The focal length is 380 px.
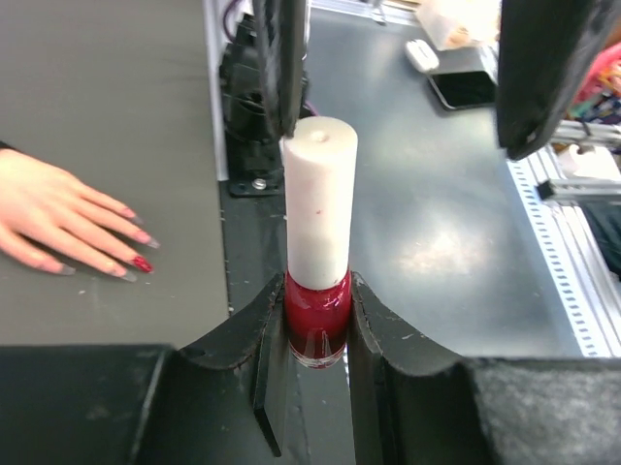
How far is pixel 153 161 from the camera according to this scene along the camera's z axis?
42.6 centimetres

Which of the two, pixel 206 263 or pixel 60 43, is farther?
pixel 60 43

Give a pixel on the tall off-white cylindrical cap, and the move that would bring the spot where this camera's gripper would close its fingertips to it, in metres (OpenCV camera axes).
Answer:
[317,195], offset (0.000, -0.027, -0.071)

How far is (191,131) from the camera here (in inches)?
17.99

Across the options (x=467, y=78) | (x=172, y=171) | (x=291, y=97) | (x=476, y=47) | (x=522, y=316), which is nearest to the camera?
(x=291, y=97)

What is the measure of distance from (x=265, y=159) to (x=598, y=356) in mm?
524

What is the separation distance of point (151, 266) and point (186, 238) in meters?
0.05

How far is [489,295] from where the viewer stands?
50.1 cm

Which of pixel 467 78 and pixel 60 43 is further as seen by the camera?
pixel 467 78

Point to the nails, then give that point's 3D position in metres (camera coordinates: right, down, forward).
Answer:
(143, 263), at (-0.169, 0.030, 0.369)

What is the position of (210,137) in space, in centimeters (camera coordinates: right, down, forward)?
(-12.9, -11.8, 46.2)

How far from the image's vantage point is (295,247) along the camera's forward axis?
93mm

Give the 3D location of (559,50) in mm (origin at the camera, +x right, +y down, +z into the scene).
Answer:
(39, -30, 61)

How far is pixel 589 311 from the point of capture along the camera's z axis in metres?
0.55

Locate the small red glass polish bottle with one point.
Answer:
(317, 320)

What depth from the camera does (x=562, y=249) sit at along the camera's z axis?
0.58m

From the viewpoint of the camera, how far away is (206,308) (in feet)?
1.25

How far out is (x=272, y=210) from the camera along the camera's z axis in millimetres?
447

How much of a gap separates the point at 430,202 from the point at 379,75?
23.4cm

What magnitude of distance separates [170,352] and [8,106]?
495 mm
